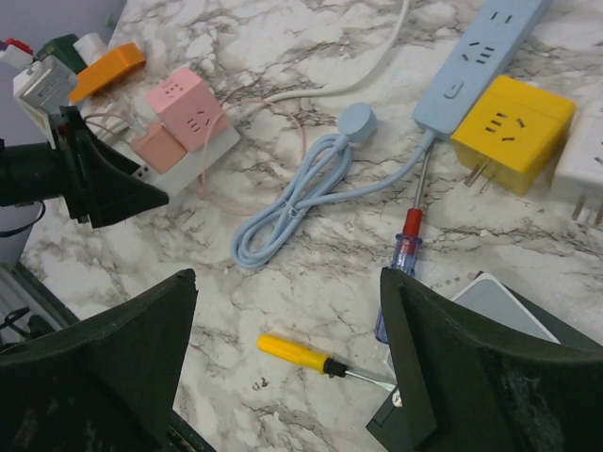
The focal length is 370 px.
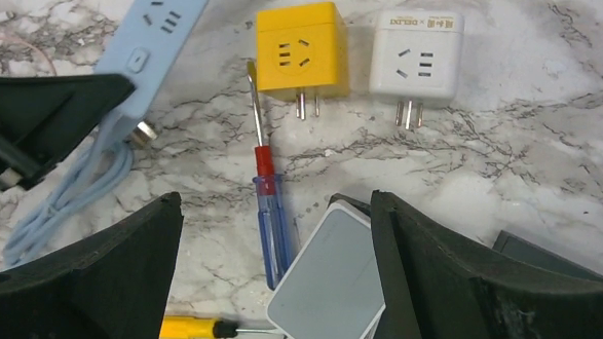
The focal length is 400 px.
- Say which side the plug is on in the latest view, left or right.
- Right.
